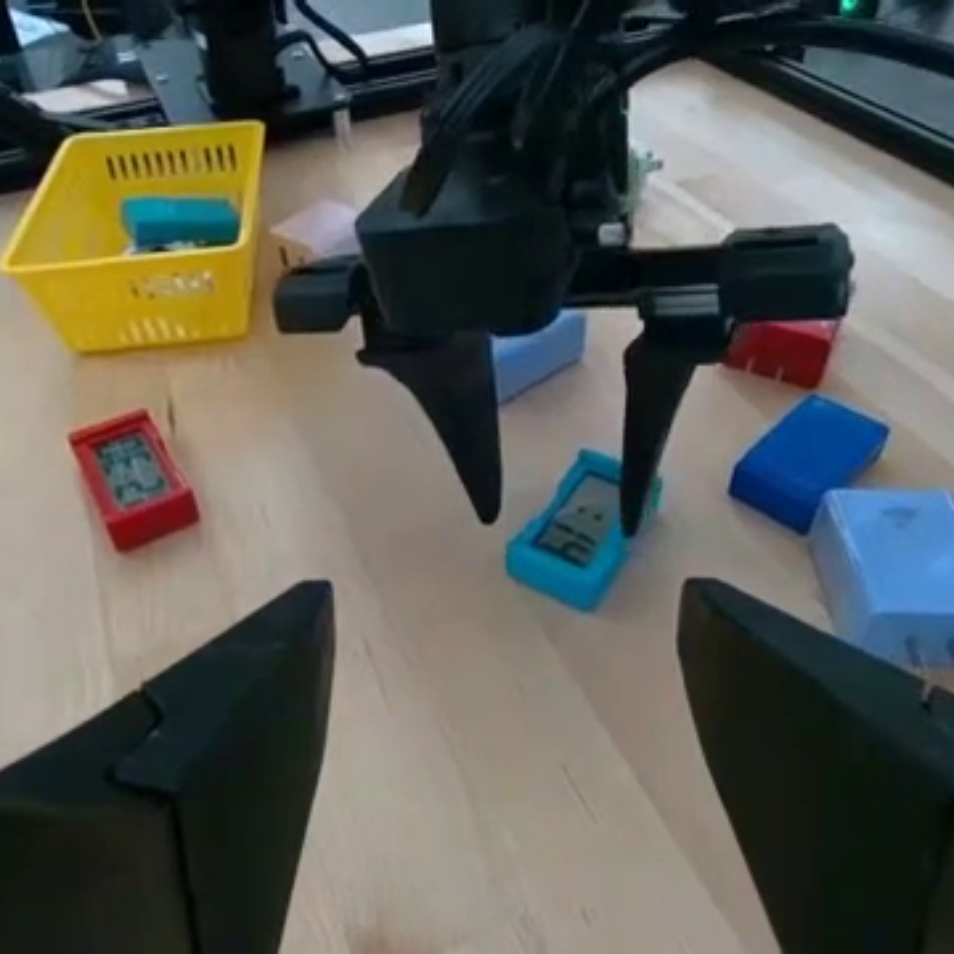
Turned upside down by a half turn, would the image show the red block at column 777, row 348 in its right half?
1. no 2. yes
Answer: 1.
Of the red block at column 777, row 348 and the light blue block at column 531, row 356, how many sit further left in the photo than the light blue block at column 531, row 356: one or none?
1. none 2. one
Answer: 1.
